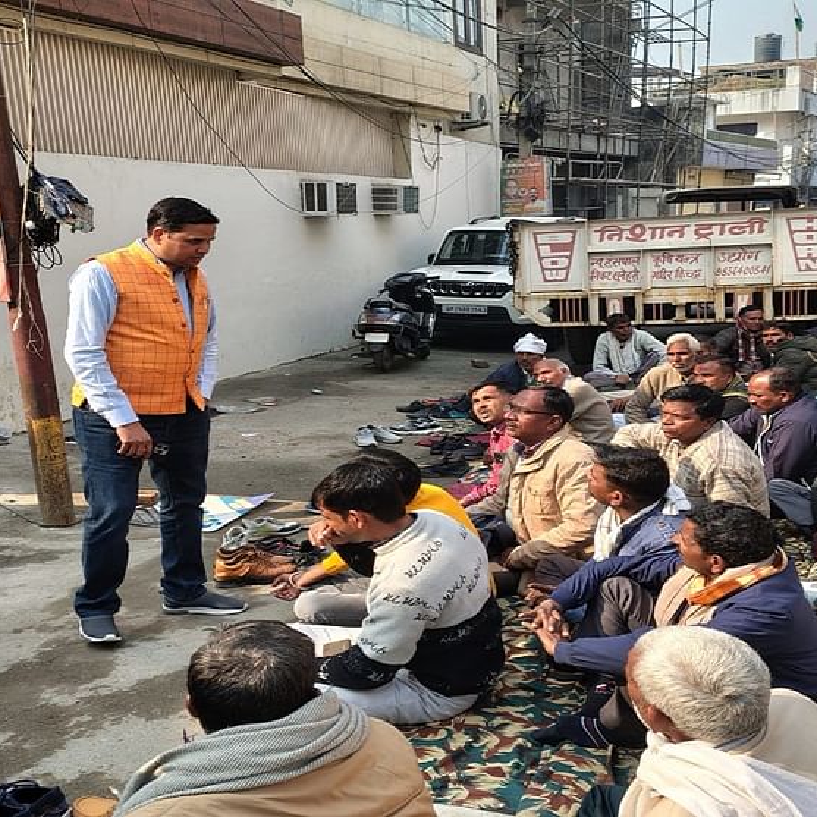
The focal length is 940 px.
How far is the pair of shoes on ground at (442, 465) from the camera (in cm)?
665.6
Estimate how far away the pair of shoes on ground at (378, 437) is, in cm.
757.2
